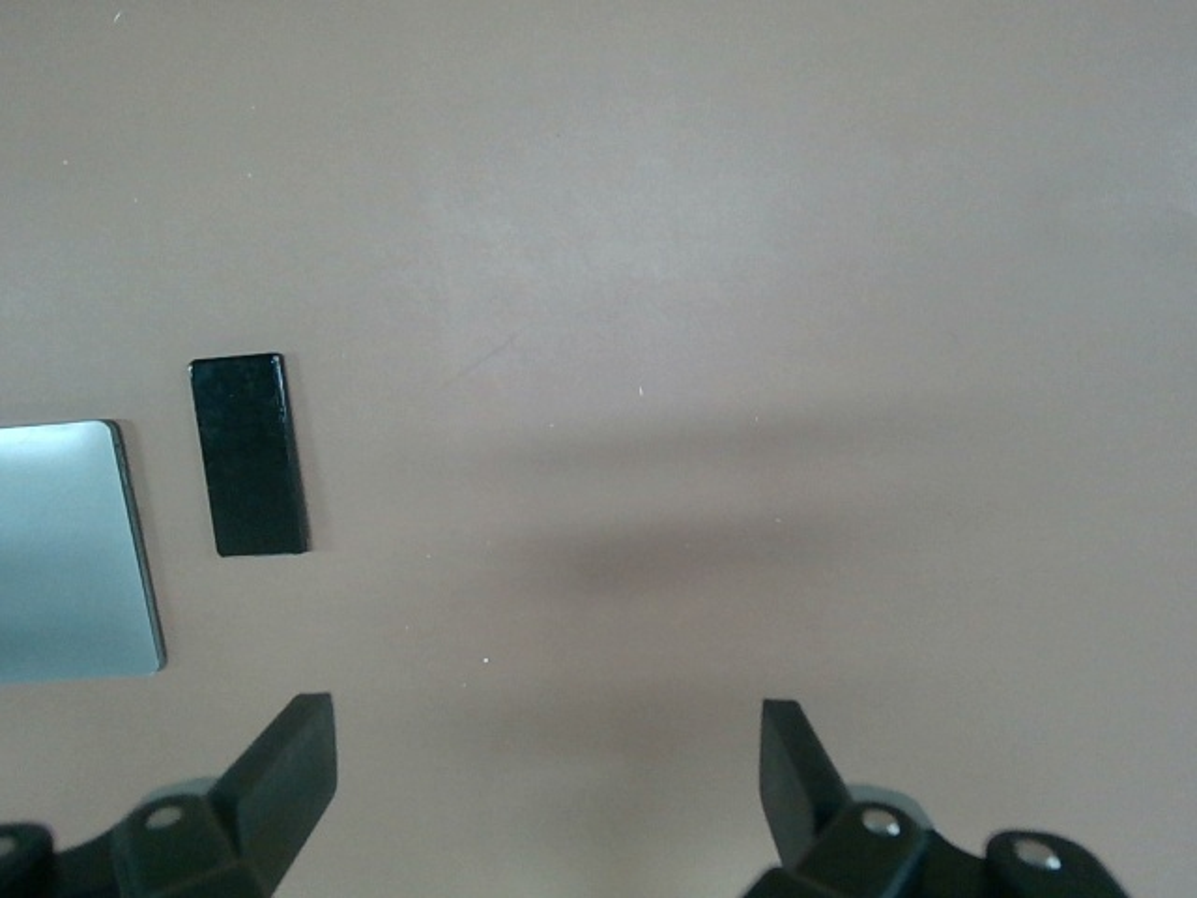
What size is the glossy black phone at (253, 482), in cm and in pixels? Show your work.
Actual size ≈ 15.6 cm
Endpoints: (235, 358), (264, 554)
Size in the image = √((264 - 235)² + (554 - 358)²) = 198 px
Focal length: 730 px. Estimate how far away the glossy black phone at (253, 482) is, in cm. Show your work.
Distance from the camera = focal length · actual size / size in the image = 730 · 15.6 / 198 = 57.5 cm
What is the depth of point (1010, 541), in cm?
55.5
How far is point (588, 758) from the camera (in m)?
0.600
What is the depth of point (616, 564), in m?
0.571
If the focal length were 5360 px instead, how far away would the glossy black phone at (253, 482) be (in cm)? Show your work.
Distance from the camera = focal length · actual size / size in the image = 5360 · 15.6 / 198 = 422.3 cm
